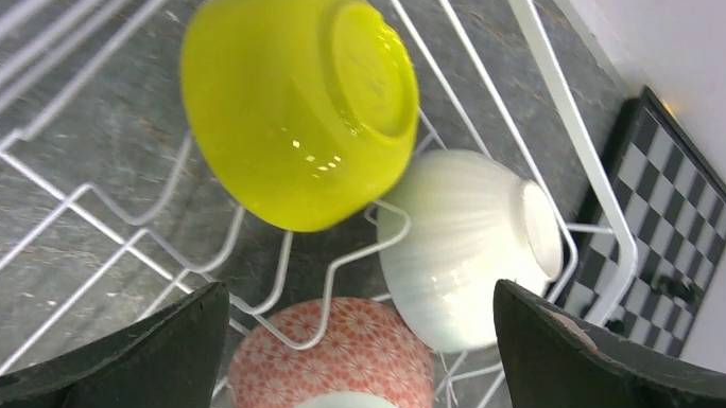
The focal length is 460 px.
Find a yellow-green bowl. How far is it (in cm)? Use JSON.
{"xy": [303, 98], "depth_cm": 16.1}
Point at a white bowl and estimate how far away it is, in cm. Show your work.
Location: (484, 235)
Opposite edges: (398, 309), (524, 180)
Size in the image = √((524 - 398)² + (309 - 180)²) = 180 px
True size ≈ 9.2 cm
Depth = focal length × true size / size in the image = 460 × 9.2 / 180 = 23.5 cm
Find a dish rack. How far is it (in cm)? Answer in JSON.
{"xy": [97, 2], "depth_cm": 20.8}
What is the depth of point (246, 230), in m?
0.269
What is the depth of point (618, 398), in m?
0.076
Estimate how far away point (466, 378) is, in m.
0.403
